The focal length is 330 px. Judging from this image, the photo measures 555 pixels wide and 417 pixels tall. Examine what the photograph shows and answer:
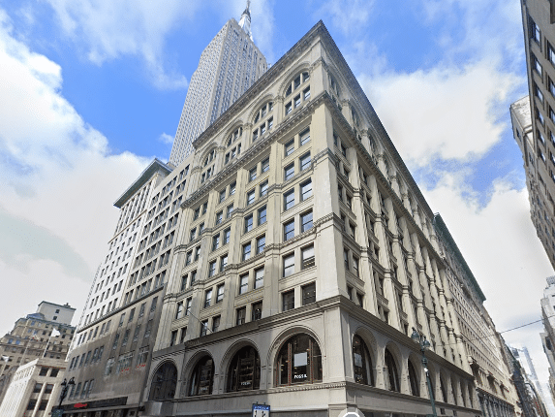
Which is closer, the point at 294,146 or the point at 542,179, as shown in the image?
the point at 294,146

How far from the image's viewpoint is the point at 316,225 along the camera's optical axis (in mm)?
26467

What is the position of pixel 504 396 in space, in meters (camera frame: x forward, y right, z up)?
(74.86, 51.21, -42.33)

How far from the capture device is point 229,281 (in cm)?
3115

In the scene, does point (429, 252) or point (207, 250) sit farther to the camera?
point (429, 252)

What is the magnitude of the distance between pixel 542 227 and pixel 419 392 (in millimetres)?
53727

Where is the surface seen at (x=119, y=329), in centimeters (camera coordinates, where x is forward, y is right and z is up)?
(4512, -2175, -1659)

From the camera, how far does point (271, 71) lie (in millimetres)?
42738

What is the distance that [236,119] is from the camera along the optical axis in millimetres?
46320

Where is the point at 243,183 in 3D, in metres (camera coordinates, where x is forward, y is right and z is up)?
(38.03, -3.93, 2.87)

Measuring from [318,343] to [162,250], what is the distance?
32.1 meters

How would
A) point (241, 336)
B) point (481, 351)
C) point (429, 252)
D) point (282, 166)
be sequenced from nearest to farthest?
point (241, 336) < point (282, 166) < point (429, 252) < point (481, 351)

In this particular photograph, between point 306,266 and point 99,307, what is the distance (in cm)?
4647

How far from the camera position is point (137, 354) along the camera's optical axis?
1503 inches

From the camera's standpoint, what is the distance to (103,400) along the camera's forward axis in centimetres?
3951

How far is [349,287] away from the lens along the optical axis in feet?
82.1

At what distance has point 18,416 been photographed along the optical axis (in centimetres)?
7374

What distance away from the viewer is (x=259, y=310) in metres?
27.3

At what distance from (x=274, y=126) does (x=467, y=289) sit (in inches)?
2623

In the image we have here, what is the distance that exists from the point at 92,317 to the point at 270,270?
45061mm

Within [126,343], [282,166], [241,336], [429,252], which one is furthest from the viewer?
[429,252]

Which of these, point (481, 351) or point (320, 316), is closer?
point (320, 316)

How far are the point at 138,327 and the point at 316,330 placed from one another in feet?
94.3
